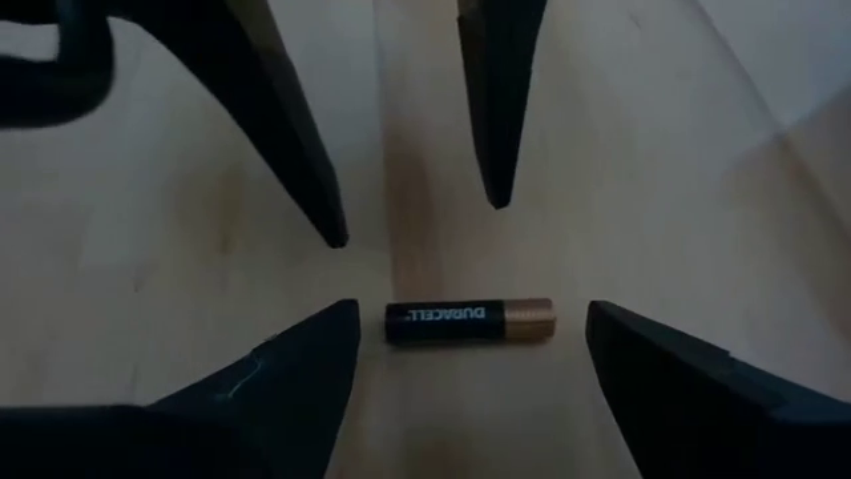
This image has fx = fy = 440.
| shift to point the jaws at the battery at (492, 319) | 6 mm to the right and 3 mm down |
